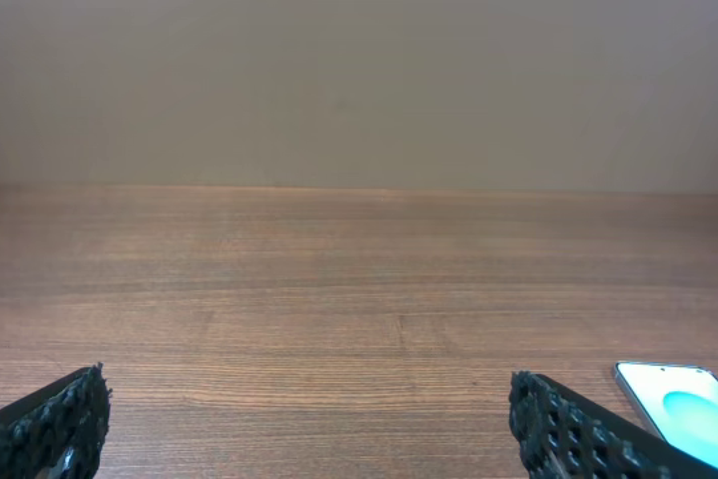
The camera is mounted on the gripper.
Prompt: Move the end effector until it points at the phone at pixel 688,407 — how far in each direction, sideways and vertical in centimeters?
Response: right 25.6 centimeters and down 16.1 centimeters

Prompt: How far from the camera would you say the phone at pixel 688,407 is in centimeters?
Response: 29.5 centimeters

